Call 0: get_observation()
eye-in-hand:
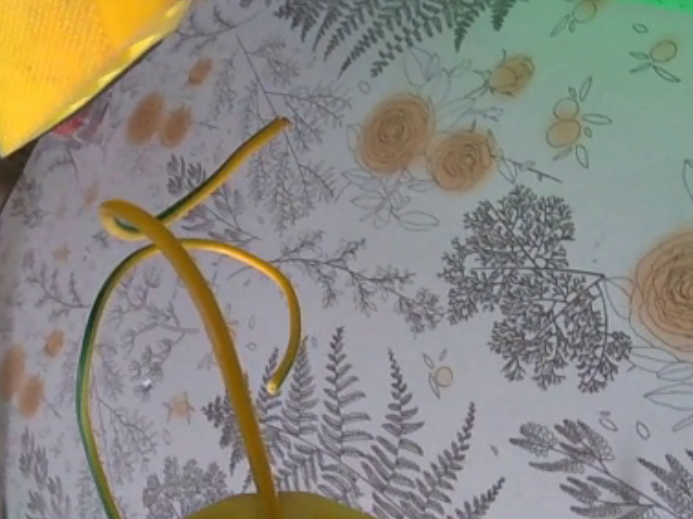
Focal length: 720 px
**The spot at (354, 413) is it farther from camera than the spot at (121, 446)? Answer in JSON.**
{"estimate": false}

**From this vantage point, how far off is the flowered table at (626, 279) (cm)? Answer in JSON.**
{"estimate_cm": 24.8}

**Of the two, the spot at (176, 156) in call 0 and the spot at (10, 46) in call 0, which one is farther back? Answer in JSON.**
{"estimate": "spot at (176, 156) in call 0"}

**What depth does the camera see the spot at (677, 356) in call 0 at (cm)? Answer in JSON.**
{"estimate_cm": 23.1}

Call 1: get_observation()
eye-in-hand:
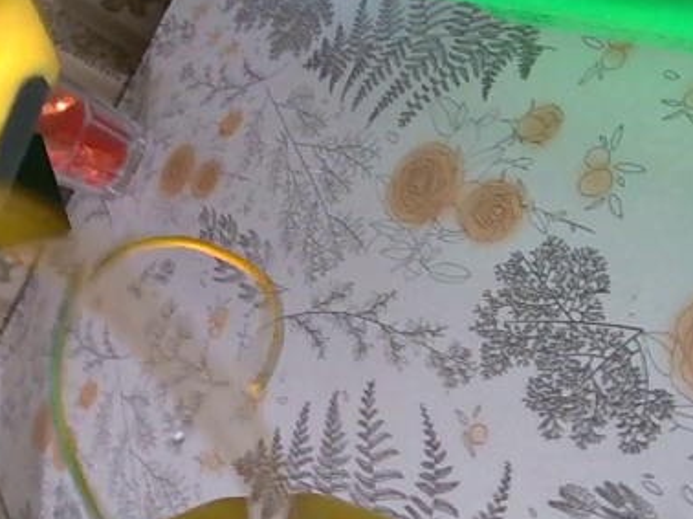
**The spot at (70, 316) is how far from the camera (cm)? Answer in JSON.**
{"estimate_cm": 51.6}

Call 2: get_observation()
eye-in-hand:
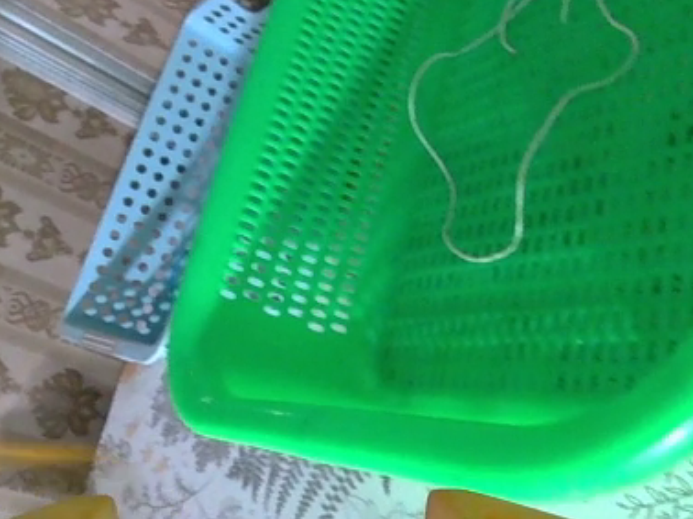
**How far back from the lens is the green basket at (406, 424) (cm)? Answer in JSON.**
{"estimate_cm": 19.9}

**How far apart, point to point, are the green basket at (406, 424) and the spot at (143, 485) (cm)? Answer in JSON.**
{"estimate_cm": 36.7}

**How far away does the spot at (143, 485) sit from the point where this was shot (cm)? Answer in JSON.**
{"estimate_cm": 50.5}

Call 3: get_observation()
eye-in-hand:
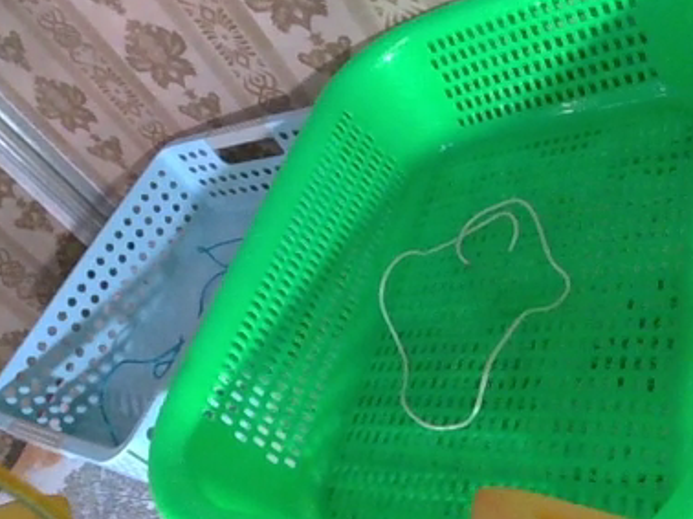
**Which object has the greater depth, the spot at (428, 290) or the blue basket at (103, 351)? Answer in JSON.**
{"estimate": "blue basket at (103, 351)"}

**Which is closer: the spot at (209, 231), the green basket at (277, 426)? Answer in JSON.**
{"estimate": "green basket at (277, 426)"}

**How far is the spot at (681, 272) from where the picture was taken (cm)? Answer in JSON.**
{"estimate_cm": 37.8}

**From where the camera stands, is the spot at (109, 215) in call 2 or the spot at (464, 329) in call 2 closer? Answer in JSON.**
{"estimate": "spot at (464, 329) in call 2"}

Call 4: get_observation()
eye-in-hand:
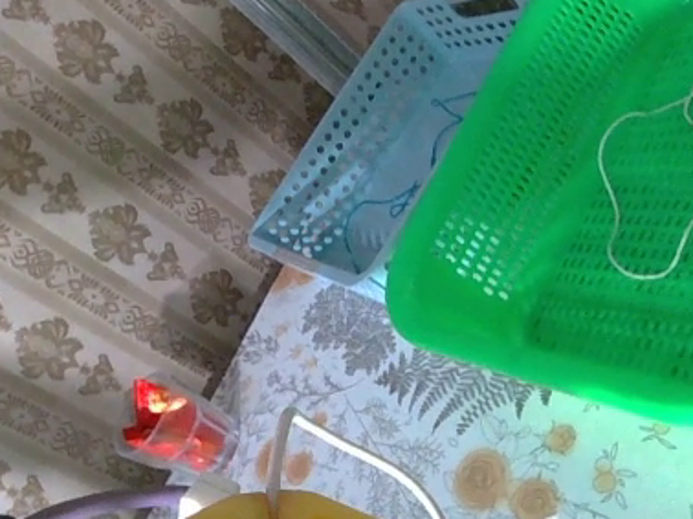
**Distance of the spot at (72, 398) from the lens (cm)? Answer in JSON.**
{"estimate_cm": 72.3}

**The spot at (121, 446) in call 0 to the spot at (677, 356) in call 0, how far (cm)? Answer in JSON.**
{"estimate_cm": 27.9}

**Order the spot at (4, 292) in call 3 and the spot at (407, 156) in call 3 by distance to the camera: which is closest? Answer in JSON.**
{"estimate": "spot at (407, 156) in call 3"}

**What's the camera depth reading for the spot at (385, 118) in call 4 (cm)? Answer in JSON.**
{"estimate_cm": 73.6}

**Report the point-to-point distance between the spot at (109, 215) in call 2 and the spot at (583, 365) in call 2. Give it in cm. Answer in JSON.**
{"estimate_cm": 40.1}

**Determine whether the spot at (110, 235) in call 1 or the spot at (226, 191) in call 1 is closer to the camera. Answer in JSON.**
{"estimate": "spot at (226, 191) in call 1"}

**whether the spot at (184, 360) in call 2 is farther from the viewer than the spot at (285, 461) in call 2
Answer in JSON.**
{"estimate": false}

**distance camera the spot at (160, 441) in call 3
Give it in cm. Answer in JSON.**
{"estimate_cm": 35.5}

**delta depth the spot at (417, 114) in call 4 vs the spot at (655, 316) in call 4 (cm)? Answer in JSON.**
{"estimate_cm": 30.5}

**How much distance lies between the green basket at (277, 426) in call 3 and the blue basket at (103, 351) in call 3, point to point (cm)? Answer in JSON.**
{"estimate_cm": 25.6}

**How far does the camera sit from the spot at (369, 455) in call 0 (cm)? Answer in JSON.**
{"estimate_cm": 28.6}

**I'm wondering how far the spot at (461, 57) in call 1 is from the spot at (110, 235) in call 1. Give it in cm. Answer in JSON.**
{"estimate_cm": 29.7}

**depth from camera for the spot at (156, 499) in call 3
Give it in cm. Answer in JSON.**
{"estimate_cm": 32.9}

